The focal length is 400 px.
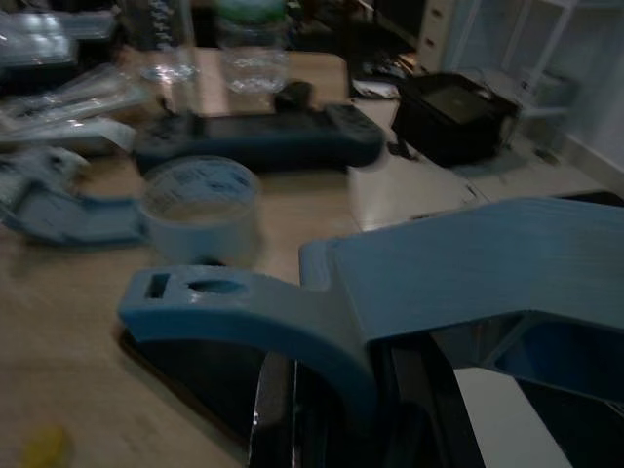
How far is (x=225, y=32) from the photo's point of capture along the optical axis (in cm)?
39.4

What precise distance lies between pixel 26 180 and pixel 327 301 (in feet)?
0.956

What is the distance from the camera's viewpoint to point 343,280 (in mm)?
81

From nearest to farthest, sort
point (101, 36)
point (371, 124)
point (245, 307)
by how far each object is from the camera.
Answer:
point (245, 307)
point (371, 124)
point (101, 36)

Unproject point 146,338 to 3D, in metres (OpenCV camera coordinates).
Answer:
(-0.026, 0.017, 0.062)

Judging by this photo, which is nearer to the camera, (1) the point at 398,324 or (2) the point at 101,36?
(1) the point at 398,324

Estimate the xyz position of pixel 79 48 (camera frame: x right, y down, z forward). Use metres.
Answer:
(-0.264, -0.205, 0.450)

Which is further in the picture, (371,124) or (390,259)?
(371,124)

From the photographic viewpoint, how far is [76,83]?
41.6 cm

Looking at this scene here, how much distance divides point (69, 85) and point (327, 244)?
0.434 m

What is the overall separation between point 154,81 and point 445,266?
0.460 metres

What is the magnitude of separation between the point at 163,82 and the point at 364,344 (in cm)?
46.1

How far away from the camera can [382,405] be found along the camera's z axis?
6.7cm

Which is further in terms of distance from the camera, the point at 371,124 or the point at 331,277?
the point at 371,124

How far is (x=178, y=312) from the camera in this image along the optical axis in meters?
0.061

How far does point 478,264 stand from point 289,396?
0.042m

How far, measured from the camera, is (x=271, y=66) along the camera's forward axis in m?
0.416

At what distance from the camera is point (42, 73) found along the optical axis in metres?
0.406

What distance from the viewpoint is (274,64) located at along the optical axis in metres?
0.417

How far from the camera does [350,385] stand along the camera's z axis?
6.6 cm

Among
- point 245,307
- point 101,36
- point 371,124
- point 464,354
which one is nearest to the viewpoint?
point 245,307

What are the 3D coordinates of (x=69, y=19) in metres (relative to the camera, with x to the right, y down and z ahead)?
(-0.290, -0.251, 0.475)

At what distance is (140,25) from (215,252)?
0.317 m
